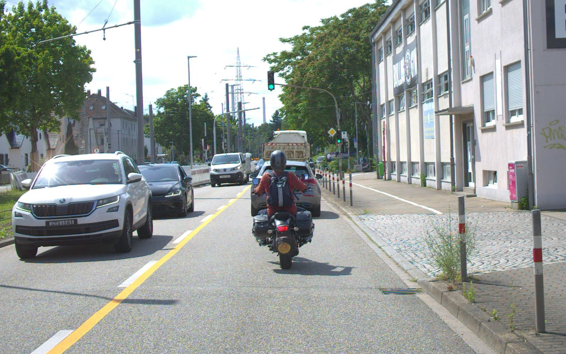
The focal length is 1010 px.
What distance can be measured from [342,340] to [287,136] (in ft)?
180

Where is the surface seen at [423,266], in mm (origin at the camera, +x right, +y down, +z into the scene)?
(1997, 1265, 14433)

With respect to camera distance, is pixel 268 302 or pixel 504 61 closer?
pixel 268 302

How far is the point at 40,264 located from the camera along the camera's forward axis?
51.3 feet

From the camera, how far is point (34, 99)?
6029 cm

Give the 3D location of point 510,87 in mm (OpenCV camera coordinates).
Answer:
(6027, -2347, 26861)

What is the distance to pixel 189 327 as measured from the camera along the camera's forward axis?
9209 millimetres

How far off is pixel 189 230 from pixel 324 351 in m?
13.1

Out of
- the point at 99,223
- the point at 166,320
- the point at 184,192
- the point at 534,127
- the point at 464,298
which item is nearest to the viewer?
the point at 166,320

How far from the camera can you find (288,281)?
13035 mm

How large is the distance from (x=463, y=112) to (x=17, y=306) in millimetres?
22835

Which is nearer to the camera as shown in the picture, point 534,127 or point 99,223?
point 99,223

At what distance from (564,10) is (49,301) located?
15.9 metres

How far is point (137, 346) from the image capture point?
836cm

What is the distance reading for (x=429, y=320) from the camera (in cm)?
987

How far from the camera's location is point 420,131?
4582cm

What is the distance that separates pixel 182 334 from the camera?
8.90 metres

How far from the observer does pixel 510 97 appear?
88.6ft

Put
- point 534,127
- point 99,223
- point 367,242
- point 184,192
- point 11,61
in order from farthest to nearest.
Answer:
point 11,61 → point 184,192 → point 534,127 → point 367,242 → point 99,223

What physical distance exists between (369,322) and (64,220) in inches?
310

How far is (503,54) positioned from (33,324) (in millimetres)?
20463

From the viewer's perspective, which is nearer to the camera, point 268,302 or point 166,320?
point 166,320

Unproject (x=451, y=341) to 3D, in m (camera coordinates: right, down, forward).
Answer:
(1.44, 1.39, 8.68)
